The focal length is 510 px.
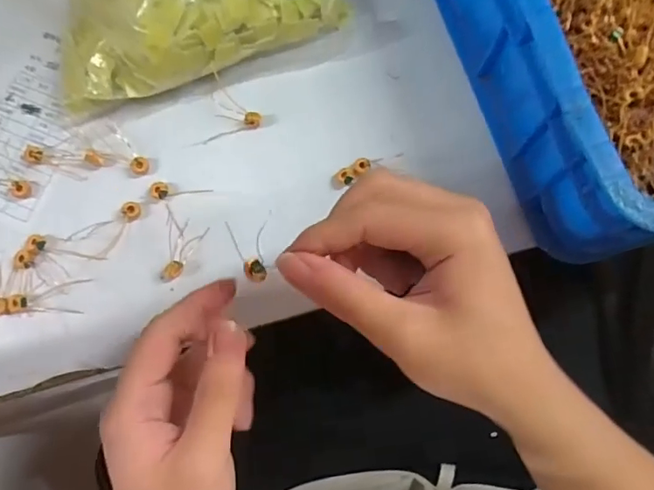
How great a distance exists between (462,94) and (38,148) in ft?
0.926

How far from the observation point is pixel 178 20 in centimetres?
30.3

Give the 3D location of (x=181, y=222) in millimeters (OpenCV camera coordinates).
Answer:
(-93, -14, 326)

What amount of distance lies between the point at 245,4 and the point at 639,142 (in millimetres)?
248

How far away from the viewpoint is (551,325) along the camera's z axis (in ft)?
1.952

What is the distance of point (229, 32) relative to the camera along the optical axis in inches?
12.49

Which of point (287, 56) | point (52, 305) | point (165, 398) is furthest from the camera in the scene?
point (287, 56)

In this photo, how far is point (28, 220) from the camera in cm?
32.8

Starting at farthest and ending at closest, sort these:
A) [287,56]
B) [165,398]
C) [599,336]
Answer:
[599,336] > [287,56] > [165,398]

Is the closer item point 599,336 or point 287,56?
point 287,56

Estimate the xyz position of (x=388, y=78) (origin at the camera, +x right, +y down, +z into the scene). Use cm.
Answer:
(4.3, -11.5, 35.1)

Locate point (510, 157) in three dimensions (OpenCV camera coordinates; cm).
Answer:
(11.8, -5.6, 32.8)

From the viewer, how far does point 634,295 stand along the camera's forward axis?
1.687ft

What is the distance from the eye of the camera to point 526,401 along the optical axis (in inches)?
8.38

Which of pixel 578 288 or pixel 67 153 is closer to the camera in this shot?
pixel 67 153

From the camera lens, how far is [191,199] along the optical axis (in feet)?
1.084

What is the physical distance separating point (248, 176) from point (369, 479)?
274mm

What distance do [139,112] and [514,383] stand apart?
288 millimetres

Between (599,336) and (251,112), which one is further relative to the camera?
(599,336)

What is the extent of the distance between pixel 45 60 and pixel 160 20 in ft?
0.368

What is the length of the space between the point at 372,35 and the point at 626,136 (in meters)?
0.175

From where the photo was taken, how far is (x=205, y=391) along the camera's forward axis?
9.26 inches

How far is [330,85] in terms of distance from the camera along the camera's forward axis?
35.0 centimetres
